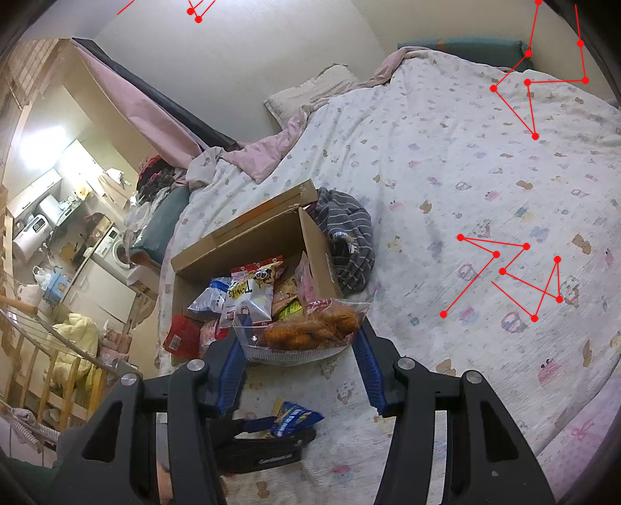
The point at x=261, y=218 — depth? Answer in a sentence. The z-distance from the camera to the point at x=261, y=218 is 53.4 cm.
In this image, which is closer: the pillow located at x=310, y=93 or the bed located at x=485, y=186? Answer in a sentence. Looking at the pillow located at x=310, y=93 and the bed located at x=485, y=186, what sits nearer the lens is the bed.
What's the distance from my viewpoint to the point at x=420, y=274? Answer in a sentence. The point at x=420, y=274 lies at roughly 28.8 cm from the camera.
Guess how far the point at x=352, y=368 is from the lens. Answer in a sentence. The distance between the lens and the point at x=352, y=368 is 27.7 cm.
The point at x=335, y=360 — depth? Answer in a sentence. Seen from the camera, the point at x=335, y=360 lies at a depth of 30.0 cm.
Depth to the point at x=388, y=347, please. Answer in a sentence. The point at x=388, y=347 has a depth from the camera of 8.7 cm.
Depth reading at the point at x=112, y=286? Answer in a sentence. The range from the camera to the point at x=112, y=286 is 213.0 cm.
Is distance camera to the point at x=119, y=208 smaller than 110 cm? no
